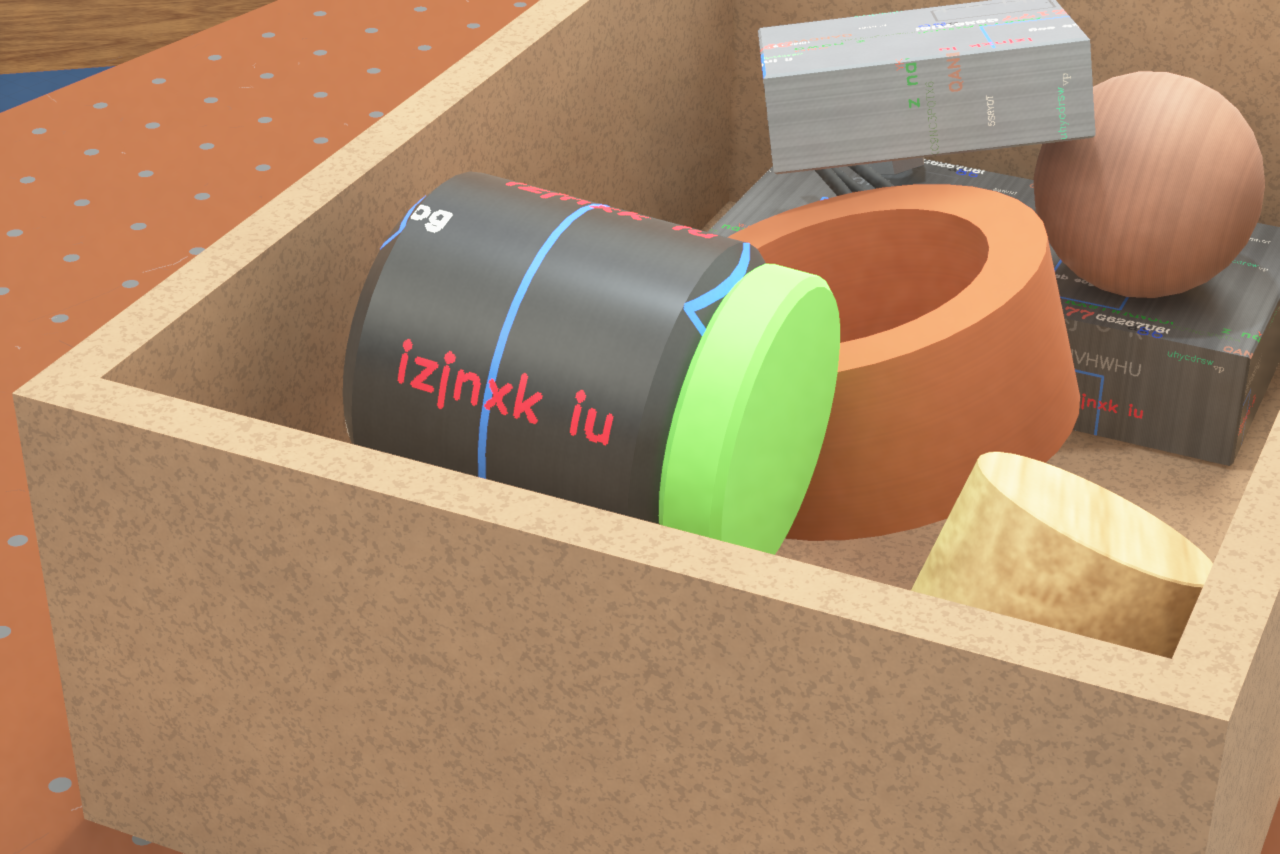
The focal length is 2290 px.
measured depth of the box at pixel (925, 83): 63 centimetres
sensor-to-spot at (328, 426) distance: 59 centimetres
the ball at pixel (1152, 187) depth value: 65 centimetres
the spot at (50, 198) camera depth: 84 centimetres
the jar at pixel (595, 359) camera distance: 49 centimetres
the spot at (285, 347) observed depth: 56 centimetres
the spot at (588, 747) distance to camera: 47 centimetres
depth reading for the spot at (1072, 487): 51 centimetres
